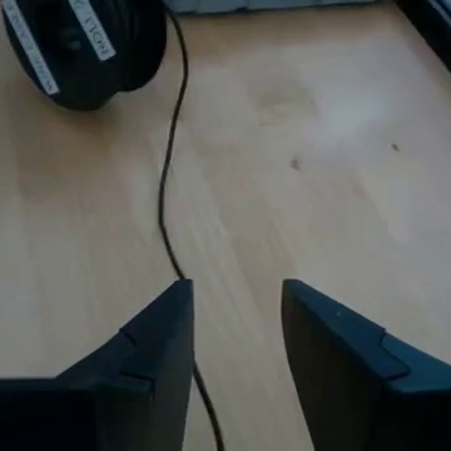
I need to know whether the puck at (85, 49) is less than 16 centimeters from the hand's fingertips.
=> Yes.
